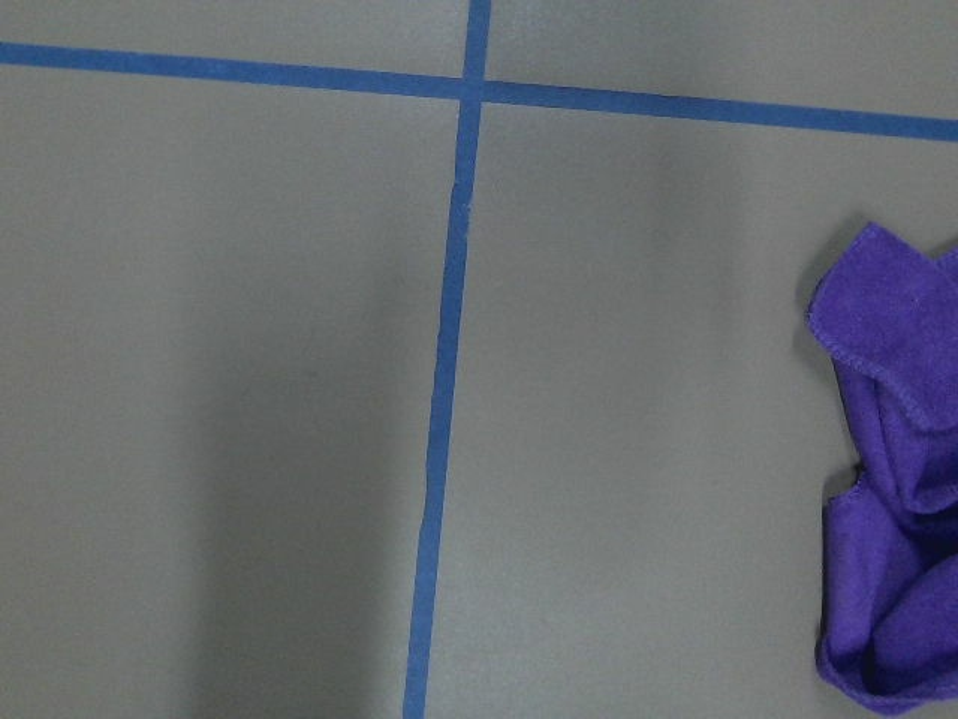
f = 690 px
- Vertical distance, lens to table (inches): 12.7
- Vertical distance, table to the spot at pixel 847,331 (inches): 0.6
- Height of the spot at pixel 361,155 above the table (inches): 0.0
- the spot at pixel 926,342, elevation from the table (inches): 0.6
